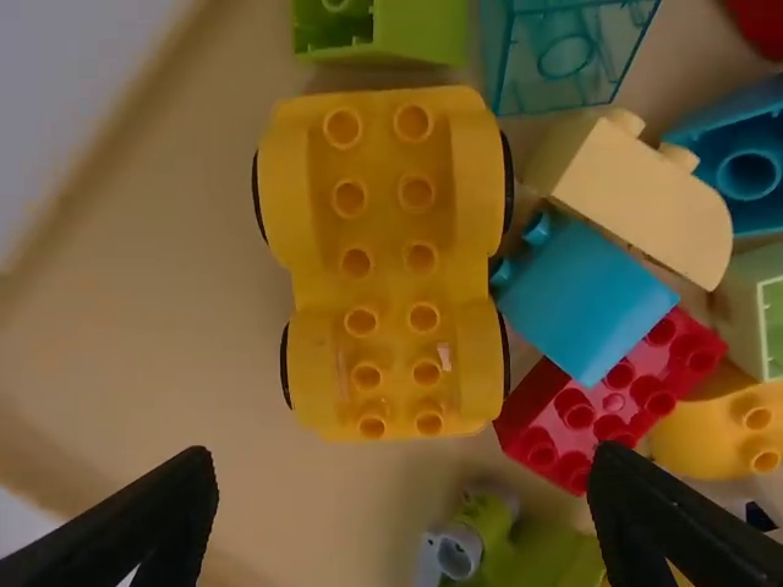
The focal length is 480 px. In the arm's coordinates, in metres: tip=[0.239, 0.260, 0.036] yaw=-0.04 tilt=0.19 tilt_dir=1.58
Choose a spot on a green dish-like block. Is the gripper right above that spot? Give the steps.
Green dish-like block: at (371, 31)
Spot straight below the gripper: (405, 394)
Offset right in the image ≈ -0.008 m
Offset up in the image ≈ 0.088 m
Image right, in the arm's axes = (cos(yaw), sin(yaw)) = (cos(-0.04), sin(-0.04)) = (0.999, -0.040)
Image up, in the arm's axes = (-sin(yaw), cos(yaw)) = (0.040, 0.999)
Move = offset right × image right + offset up × image up = -0.008 × (0.999, -0.040) + 0.088 × (0.040, 0.999) = (-0.004, 0.088) m
New position = tip + move = (0.239, 0.260) + (-0.004, 0.088) = (0.235, 0.348) m
Length of the move = √((-0.004)² + 0.088²) = 0.088 m
Lined up (within 0.02 m)? 0.088 ≥ 0.02, so no
